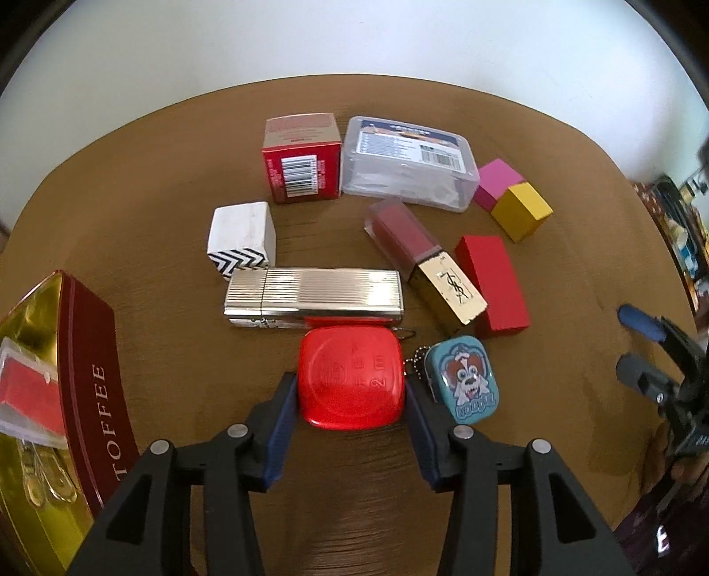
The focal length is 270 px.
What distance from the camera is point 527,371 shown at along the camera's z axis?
12.4cm

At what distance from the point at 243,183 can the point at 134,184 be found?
122 millimetres

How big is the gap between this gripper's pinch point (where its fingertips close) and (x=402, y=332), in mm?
32

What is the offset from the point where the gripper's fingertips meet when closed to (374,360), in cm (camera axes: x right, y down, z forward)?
(0.9, -1.3, -2.6)

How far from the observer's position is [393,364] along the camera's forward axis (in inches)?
4.12

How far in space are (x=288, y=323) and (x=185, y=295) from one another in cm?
6.6

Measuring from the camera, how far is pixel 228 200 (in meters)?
0.159

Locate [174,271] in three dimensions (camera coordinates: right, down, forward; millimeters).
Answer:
(-104, -19, 136)

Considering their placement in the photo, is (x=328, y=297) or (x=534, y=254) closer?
(x=328, y=297)

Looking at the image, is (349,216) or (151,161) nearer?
(349,216)

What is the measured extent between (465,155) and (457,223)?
45mm

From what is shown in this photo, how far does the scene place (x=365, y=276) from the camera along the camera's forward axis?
0.120 meters

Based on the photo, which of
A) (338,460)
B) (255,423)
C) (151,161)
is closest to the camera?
(255,423)

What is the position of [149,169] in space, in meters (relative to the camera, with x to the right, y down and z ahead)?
(-0.185, -0.124, 0.176)

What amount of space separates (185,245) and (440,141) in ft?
0.570

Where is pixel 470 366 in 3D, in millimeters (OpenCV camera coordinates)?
(51, 27, 107)

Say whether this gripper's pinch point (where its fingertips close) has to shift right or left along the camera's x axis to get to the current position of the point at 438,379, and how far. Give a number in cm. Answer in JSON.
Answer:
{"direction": "right", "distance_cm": 3.6}

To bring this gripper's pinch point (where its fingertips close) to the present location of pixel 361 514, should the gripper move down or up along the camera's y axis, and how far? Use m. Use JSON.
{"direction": "down", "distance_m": 0.059}

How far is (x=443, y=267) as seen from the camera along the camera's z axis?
0.397ft

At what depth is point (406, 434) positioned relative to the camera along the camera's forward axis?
112 millimetres

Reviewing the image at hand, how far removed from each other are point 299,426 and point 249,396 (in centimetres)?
2.7

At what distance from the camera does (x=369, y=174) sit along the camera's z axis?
5.52 inches

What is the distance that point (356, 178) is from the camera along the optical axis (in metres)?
0.143

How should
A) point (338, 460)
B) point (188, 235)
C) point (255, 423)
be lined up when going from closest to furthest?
point (255, 423)
point (338, 460)
point (188, 235)

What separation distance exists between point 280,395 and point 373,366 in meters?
0.037

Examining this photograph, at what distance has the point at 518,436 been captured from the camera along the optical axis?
0.361 feet

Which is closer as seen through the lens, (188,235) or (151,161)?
(188,235)
